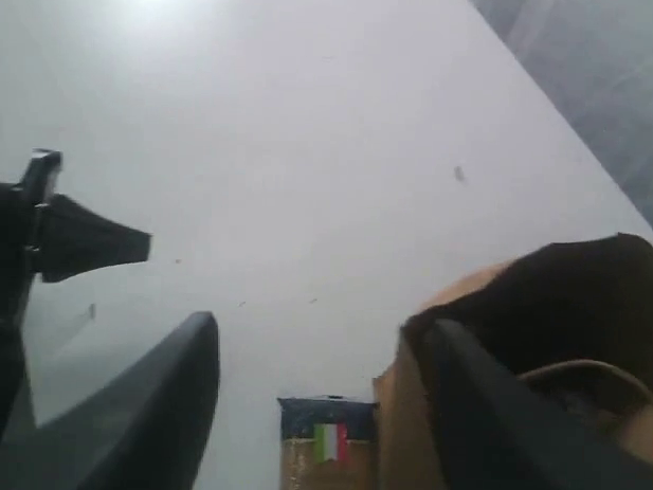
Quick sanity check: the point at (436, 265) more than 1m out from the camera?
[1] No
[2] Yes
1
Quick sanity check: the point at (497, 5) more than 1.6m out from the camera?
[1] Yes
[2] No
2
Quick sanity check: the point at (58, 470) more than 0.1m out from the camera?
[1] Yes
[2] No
2
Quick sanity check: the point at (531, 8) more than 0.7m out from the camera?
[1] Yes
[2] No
1
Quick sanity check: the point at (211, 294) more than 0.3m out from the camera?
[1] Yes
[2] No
1
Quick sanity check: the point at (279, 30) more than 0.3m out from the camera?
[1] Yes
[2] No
1
